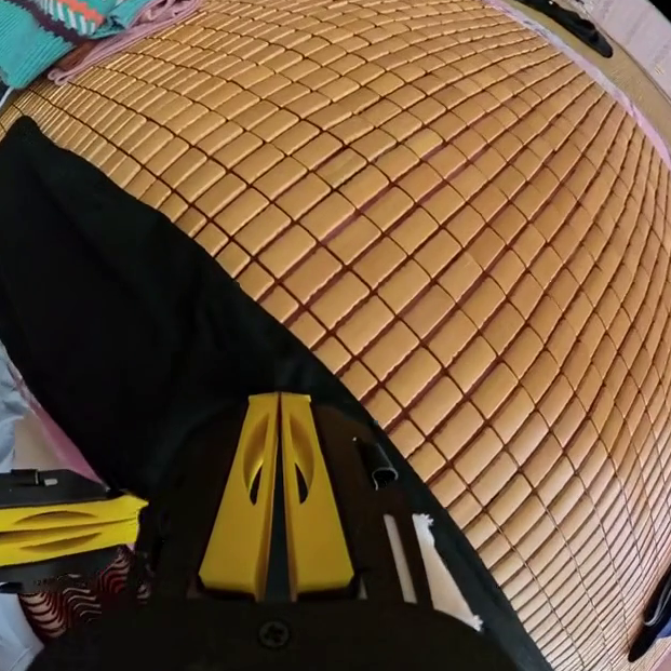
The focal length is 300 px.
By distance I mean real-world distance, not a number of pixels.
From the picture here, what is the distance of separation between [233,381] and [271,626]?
0.454 ft

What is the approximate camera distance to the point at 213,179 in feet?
0.610

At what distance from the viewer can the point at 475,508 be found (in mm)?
164

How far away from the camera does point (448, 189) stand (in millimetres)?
201

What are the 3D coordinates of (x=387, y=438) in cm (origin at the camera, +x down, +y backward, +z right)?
(5.7, -16.6, 3.1)

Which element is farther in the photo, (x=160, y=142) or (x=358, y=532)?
(x=160, y=142)

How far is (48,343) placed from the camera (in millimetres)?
154

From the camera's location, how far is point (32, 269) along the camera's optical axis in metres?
0.161

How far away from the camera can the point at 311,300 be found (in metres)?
0.178

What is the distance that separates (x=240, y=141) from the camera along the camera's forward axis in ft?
0.632

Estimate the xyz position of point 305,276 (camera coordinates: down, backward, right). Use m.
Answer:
(-0.035, -0.179, -0.017)

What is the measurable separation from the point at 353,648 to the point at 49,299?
0.262 m

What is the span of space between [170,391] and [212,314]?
53mm

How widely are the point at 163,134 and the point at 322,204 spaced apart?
0.477ft

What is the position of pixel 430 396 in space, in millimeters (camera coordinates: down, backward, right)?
(34, -175, 57)

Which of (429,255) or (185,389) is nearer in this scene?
(185,389)

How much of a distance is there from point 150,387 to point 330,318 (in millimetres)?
116

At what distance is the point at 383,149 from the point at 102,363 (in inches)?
9.46

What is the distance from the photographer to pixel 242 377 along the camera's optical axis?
0.163 m

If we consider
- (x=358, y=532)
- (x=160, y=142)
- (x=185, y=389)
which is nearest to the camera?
(x=358, y=532)

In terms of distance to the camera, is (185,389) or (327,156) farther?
(327,156)

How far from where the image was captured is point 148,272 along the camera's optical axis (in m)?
0.168

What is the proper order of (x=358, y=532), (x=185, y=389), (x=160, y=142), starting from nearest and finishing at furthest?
(x=358, y=532), (x=185, y=389), (x=160, y=142)
